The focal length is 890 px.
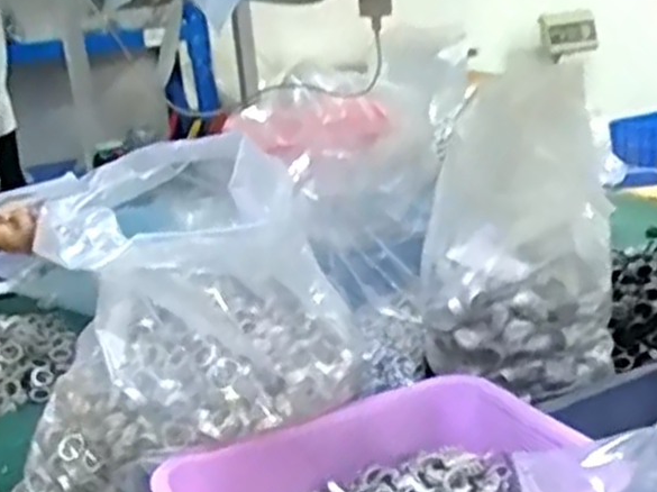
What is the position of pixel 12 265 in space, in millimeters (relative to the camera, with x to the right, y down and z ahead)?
(-472, 29, 1324)

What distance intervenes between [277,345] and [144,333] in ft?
0.40

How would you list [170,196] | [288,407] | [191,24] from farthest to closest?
1. [191,24]
2. [170,196]
3. [288,407]

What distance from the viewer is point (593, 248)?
84.2 cm

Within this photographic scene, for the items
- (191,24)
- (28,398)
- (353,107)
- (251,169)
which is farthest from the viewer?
(191,24)

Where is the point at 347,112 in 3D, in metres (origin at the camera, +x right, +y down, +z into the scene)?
(0.034, -0.233, 1.562)

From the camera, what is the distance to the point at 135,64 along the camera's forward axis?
2.57 metres

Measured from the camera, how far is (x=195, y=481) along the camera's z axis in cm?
66.6

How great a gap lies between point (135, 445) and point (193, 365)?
0.08 m

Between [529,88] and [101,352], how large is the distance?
45.0 centimetres

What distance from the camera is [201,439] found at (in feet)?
2.24

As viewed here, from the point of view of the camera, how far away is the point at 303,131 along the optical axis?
156.0 centimetres

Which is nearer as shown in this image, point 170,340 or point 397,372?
point 170,340

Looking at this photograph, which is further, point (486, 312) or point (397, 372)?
point (397, 372)

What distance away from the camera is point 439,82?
1695 millimetres

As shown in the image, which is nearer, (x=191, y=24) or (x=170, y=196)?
(x=170, y=196)

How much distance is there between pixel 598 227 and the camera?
87.5cm

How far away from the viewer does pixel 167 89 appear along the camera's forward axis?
2.90 meters

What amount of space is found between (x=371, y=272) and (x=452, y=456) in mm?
343

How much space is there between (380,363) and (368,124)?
752 mm

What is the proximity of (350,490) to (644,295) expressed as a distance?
47.2cm

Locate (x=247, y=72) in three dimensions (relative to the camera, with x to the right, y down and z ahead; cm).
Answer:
(-16.6, -35.5, 182.6)

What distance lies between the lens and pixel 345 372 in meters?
0.72
